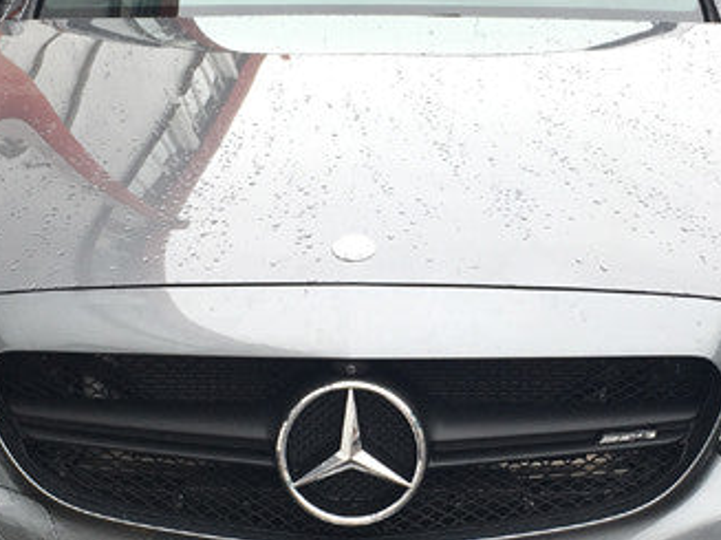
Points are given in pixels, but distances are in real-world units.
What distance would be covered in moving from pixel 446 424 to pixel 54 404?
0.53 meters

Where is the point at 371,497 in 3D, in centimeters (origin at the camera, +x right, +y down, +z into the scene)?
(1, 30, 206)

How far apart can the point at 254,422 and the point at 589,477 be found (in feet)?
1.48

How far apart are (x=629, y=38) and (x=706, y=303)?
3.82ft

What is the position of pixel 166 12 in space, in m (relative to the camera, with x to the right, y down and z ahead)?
(-0.41, -0.54, 3.33)

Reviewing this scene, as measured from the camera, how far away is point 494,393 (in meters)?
2.08

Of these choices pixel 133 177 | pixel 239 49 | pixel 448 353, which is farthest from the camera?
pixel 239 49

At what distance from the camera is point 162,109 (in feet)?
8.79

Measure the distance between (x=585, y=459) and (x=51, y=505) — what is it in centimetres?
71

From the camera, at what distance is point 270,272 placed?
2.11 metres

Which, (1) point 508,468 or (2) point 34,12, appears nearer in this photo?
(1) point 508,468

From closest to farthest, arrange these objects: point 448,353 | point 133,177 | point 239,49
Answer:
point 448,353, point 133,177, point 239,49

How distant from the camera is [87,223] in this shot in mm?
2246

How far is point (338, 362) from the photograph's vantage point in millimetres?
2020

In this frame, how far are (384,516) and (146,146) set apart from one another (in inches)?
30.9

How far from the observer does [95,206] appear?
230 cm

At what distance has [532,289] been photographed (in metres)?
2.09

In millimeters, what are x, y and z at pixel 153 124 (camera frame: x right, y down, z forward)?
(-342, -240, 2605)

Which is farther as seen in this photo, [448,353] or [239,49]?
[239,49]

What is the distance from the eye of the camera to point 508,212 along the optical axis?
7.47 ft

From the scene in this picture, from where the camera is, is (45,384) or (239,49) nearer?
(45,384)

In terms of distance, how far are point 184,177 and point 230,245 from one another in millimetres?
256

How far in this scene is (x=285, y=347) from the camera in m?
2.01
